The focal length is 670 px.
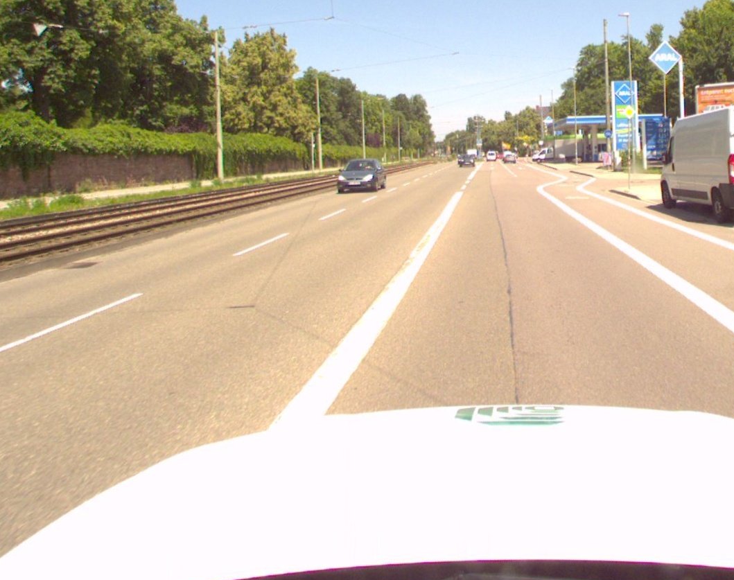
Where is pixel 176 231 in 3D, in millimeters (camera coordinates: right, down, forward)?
(-4243, -1436, 16781)

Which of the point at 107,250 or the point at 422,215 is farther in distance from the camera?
the point at 422,215

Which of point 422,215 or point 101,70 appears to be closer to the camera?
point 422,215

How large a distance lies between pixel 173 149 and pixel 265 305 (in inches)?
1508

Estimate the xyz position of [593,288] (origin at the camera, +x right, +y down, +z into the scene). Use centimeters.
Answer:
(250, 2, 721)

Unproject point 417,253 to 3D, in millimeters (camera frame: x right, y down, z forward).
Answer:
(820, -547, 10363)

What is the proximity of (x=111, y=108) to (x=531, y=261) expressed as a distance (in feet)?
140

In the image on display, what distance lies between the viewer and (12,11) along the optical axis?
137ft

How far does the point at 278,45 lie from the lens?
72.8 m

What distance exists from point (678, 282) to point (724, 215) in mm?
7357

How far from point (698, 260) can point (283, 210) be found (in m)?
14.5

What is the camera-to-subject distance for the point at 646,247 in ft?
33.0

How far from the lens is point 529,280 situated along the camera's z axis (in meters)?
7.84

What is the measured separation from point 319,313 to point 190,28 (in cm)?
4504

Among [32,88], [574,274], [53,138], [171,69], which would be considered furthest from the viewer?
[171,69]

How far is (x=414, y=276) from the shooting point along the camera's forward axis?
838 centimetres

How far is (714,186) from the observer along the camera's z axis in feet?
45.0

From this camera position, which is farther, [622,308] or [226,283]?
[226,283]

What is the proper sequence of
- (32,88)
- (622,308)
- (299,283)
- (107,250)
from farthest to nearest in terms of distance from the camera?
(32,88)
(107,250)
(299,283)
(622,308)

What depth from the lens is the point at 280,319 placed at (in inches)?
270

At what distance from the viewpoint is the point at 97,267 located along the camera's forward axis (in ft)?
39.7

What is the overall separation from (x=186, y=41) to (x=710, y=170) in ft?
138

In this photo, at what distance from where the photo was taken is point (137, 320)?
7514mm
